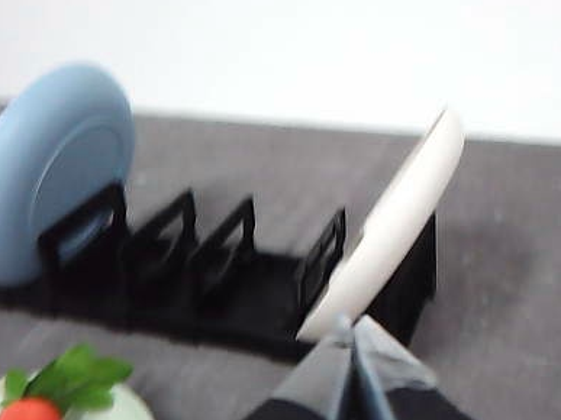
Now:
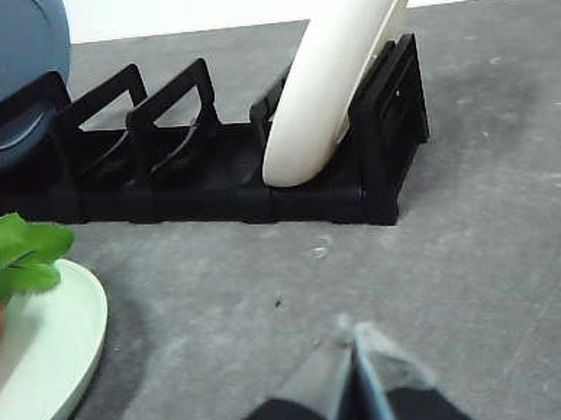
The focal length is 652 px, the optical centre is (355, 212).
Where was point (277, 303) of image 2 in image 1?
out of view
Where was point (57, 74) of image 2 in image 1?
[119, 186]
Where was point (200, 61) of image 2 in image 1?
[249, 201]
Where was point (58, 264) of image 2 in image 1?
[114, 391]
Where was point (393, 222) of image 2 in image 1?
hidden
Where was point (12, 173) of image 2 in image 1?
[67, 272]
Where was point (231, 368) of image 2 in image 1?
out of view
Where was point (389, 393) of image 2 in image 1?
on the gripper
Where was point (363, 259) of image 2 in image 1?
out of view
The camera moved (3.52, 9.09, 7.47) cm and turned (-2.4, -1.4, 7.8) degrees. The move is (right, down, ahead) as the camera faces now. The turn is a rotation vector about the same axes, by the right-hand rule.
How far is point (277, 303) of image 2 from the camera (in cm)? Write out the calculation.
In image 1: out of view, so can't triangulate
Estimated depth ≈ 34.8 cm
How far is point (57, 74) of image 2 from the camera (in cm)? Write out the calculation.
In image 1: (119, 186)
Lens distortion: small
With the camera's turn undone = (119, 186) rotated by (2.4, 1.4, -7.8) degrees = (133, 190)
Disparity in y = 190 − 74 = 116 px
Pixels from centre = 190 − 212 = -22 px
Depth = (focal length × move down − pixels from centre × move ahead) ÷ disparity = (652 × 9.09 − (-22) × 7.47) ÷ 116 = (5926.68 − (-164.34)) ÷ 116 = 6091.02 ÷ 116 = 52.5 cm
